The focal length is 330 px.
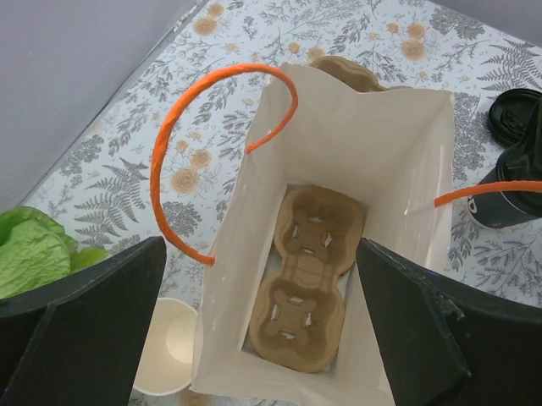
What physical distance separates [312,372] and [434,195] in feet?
0.846

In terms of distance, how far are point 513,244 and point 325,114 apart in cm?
36.2

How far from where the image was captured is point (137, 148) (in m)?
0.508

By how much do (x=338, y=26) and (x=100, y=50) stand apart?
15.25 inches

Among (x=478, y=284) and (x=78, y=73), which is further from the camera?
(x=78, y=73)

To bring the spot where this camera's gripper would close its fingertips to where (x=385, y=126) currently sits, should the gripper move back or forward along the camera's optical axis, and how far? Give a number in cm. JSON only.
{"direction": "forward", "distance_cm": 9.6}

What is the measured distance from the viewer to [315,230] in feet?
1.478

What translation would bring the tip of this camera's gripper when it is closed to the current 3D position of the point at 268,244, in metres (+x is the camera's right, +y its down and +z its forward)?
(0.006, 0.028, 0.246)

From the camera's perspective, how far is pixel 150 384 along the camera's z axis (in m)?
0.311

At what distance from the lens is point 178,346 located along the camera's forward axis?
1.231 feet

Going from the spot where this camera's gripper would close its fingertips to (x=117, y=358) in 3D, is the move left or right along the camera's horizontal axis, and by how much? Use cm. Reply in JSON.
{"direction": "left", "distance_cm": 4.4}

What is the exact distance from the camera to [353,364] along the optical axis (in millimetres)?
335

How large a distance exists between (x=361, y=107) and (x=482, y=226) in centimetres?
32.8

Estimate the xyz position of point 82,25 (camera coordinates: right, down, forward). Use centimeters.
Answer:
(-24.9, -24.8, 45.0)

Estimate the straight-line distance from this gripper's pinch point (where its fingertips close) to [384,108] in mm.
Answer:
142

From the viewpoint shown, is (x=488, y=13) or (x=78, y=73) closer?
(x=78, y=73)

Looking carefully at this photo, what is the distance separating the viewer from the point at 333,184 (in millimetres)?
400

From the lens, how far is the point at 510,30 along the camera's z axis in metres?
0.570

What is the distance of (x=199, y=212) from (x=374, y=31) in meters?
0.424

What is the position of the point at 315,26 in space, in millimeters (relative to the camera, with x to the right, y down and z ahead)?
(88, -309, 568)

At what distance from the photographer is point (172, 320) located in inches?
14.32

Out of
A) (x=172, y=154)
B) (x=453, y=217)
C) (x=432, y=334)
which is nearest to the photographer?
(x=432, y=334)

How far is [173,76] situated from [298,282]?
0.391 meters

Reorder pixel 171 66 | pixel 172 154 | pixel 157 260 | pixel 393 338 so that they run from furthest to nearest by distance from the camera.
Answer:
pixel 171 66, pixel 172 154, pixel 157 260, pixel 393 338

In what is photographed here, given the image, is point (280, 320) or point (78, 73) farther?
point (78, 73)

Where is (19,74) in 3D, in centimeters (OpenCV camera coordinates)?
(-30.9, -16.6, 41.4)

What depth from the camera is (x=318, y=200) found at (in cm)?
42.7
